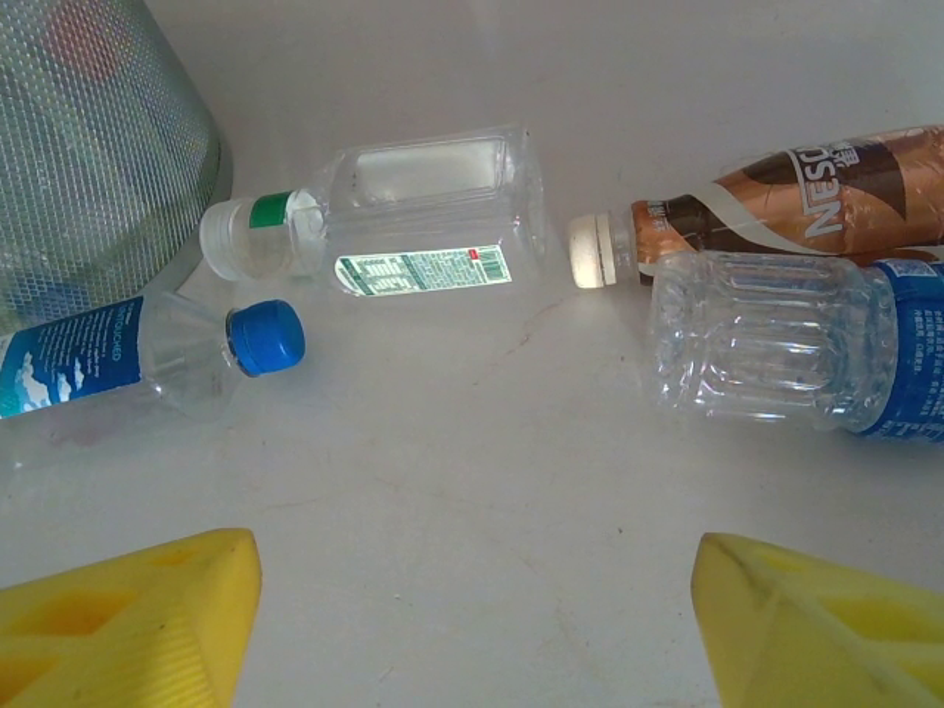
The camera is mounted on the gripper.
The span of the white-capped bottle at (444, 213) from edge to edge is 6.6 cm.
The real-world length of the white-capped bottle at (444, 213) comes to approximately 16.3 cm.
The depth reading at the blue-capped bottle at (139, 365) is 22.8 cm.
